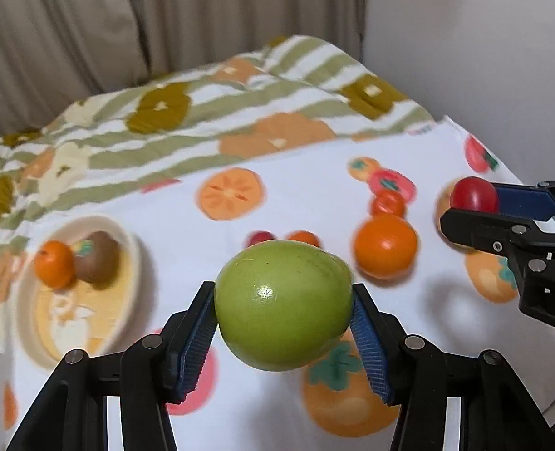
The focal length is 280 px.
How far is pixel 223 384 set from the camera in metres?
0.200

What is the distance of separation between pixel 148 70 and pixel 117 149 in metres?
0.507

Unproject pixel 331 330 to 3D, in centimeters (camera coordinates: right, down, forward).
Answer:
(1.8, 3.6, 9.0)

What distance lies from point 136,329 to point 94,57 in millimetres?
1215

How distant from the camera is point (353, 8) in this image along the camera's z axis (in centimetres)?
98.1

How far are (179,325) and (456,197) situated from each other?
14.7cm

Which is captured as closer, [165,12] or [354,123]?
[354,123]

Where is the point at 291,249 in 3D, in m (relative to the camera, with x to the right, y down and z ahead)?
(0.005, 0.009, 0.099)

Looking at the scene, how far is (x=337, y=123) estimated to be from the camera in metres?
0.678

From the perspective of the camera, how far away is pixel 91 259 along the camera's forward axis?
236 mm

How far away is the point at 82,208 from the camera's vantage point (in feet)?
2.023

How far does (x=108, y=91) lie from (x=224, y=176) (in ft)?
3.604

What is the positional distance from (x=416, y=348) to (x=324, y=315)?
0.107ft

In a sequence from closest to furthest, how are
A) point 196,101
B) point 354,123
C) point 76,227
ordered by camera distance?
1. point 76,227
2. point 354,123
3. point 196,101

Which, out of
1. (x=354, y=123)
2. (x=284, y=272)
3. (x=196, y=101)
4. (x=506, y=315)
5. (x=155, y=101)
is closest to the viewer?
(x=284, y=272)

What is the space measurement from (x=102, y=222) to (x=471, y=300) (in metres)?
0.405

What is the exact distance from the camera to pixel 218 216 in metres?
0.310

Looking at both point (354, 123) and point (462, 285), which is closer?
point (462, 285)

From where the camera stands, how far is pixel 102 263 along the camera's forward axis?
0.794 feet

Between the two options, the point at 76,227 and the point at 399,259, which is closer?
the point at 399,259

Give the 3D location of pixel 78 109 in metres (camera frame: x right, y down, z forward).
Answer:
(-0.884, -0.503, 0.926)

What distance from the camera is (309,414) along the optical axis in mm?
179

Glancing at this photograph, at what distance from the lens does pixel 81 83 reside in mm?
918
